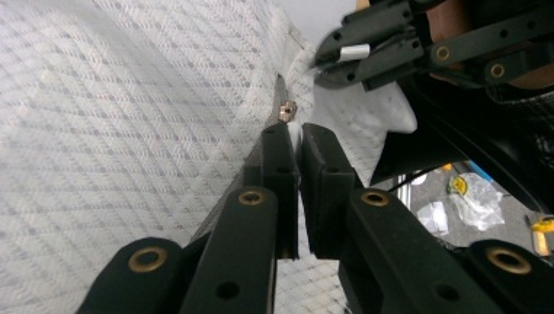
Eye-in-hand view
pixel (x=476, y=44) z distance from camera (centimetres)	13
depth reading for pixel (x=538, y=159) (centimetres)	24
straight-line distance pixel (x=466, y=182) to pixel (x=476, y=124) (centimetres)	101
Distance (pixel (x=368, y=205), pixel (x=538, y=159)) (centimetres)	25
